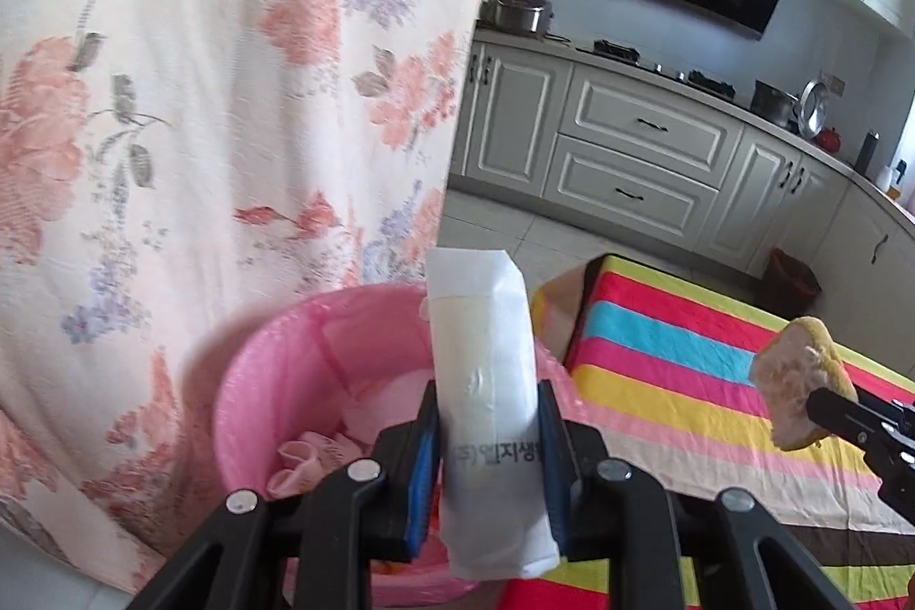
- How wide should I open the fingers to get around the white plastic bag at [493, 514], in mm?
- For the white plastic bag at [493, 514], the width is 25 mm.
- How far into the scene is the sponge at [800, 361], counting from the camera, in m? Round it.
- The sponge at [800, 361] is at a depth of 0.17 m.
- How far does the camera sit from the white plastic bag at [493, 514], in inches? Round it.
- Relative to the camera, the white plastic bag at [493, 514] sits at a depth of 4 in.
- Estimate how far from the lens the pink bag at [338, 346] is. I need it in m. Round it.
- Looking through the camera, the pink bag at [338, 346] is about 0.34 m away.
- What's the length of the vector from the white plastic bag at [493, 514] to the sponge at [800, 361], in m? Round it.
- The vector from the white plastic bag at [493, 514] to the sponge at [800, 361] has a length of 0.18 m.
